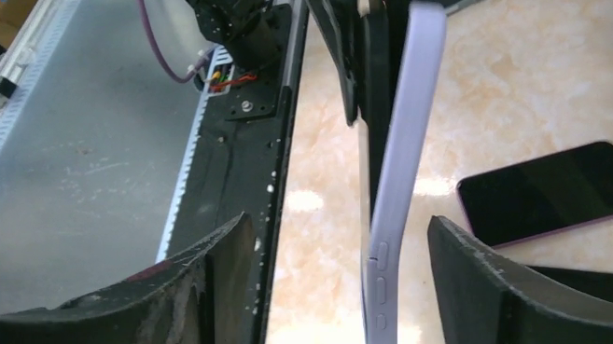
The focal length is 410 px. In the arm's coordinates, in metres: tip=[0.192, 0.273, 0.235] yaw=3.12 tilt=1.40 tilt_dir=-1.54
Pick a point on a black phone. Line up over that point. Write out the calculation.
Black phone: pixel (559, 191)
Going straight down, the gripper lands at: (415, 325)
Error right in the image ≈ 0.136 m
Error up in the image ≈ 0.105 m
Image right, in the arm's axes = (cos(yaw), sin(yaw)) = (cos(3.12), sin(3.12)) = (-1.000, 0.022)
Image up, in the arm's axes = (-sin(yaw), cos(yaw)) = (-0.022, -1.000)
Move = error right · image right + error up · image up = 0.136 · (-1.000, 0.022) + 0.105 · (-0.022, -1.000) = (-0.138, -0.102) m
Target = tip + move = (0.192, 0.273) + (-0.138, -0.102) = (0.054, 0.171) m
Distance to move = √((-0.138)² + (-0.102)²) = 0.172 m
Lined up already (within 0.02 m)? 0.172 ≥ 0.02, so no
